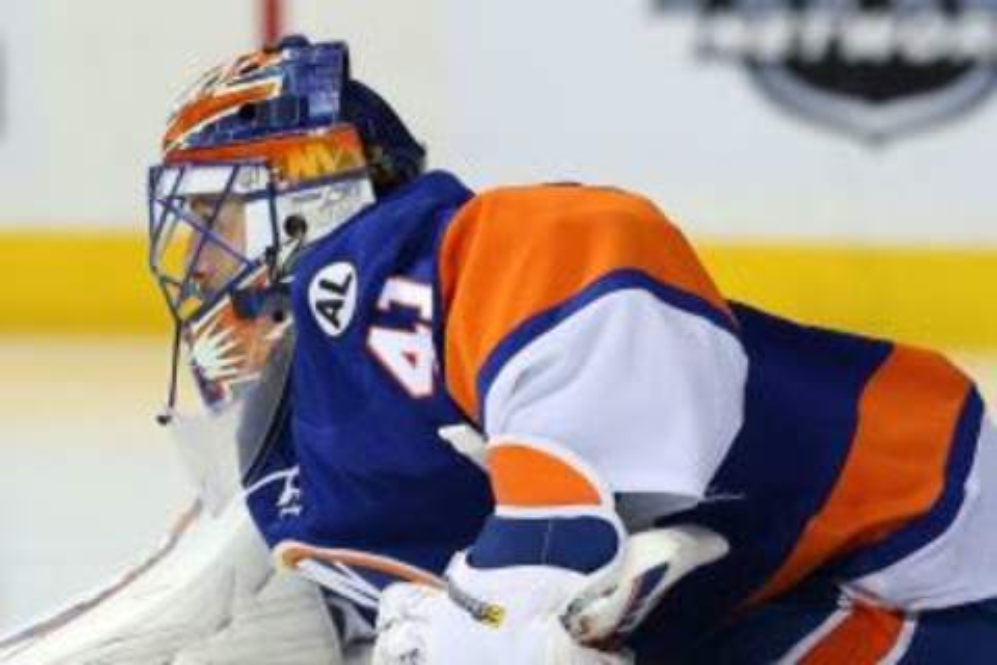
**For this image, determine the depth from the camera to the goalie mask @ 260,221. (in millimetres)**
around 3299mm

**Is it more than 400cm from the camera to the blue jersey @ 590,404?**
no

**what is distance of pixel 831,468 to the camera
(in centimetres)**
around 314.2cm

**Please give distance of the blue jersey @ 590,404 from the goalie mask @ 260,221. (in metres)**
around 0.551m

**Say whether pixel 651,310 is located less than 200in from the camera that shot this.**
yes

